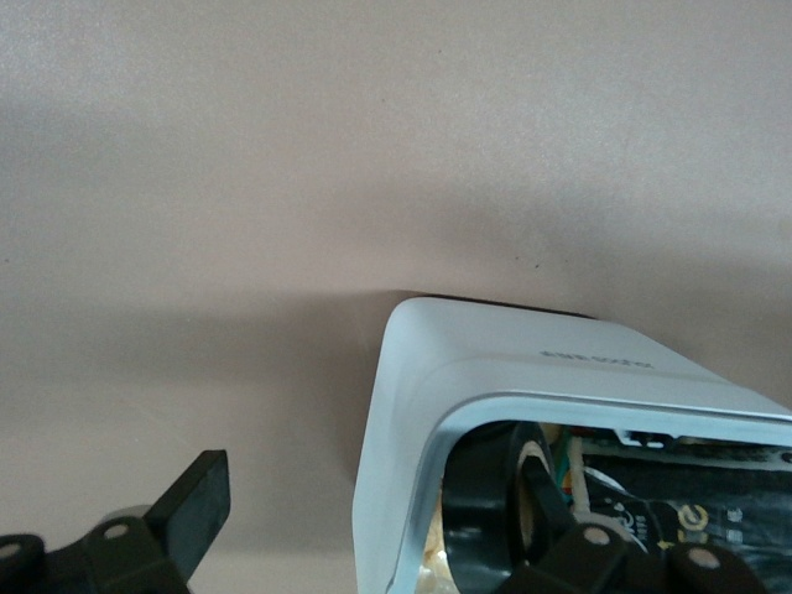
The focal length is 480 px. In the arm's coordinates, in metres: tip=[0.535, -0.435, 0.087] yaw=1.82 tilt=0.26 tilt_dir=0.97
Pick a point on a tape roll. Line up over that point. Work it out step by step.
Tape roll: at (484, 512)
Where the gripper would land: (348, 373)
Error right in the image ≈ 0.029 m
Error up in the image ≈ 0.010 m, after correcting for the viewing angle (in raw pixels, the point is below the landing spot)
Image right, in the arm's axes = (cos(yaw), sin(yaw)) = (cos(1.82), sin(1.82)) = (-0.247, 0.969)
Image up, in the arm's axes = (-sin(yaw), cos(yaw)) = (-0.969, -0.247)
Move = error right · image right + error up · image up = 0.029 · (-0.247, 0.969) + 0.010 · (-0.969, -0.247) = (-0.017, 0.026) m
New position = tip + move = (0.535, -0.435) + (-0.017, 0.026) = (0.518, -0.409) m
Distance to move = √((-0.017)² + 0.026²) = 0.031 m
Lined up before the move (within 0.02 m)? 0.031 ≥ 0.02, so no
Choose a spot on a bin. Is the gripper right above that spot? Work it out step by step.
Bin: at (410, 410)
Where the gripper would land: (348, 373)
Error right in the image ≈ 0.015 m
Error up in the image ≈ 0.025 m, after correcting for the viewing angle (in raw pixels, the point is below the landing spot)
Image right, in the arm's axes = (cos(yaw), sin(yaw)) = (cos(1.82), sin(1.82)) = (-0.247, 0.969)
Image up, in the arm's axes = (-sin(yaw), cos(yaw)) = (-0.969, -0.247)
Move = error right · image right + error up · image up = 0.015 · (-0.247, 0.969) + 0.025 · (-0.969, -0.247) = (-0.028, 0.008) m
New position = tip + move = (0.535, -0.435) + (-0.028, 0.008) = (0.507, -0.427) m
Distance to move = √((-0.028)² + 0.008²) = 0.029 m
Lined up (within 0.02 m)? 0.029 ≥ 0.02, so no
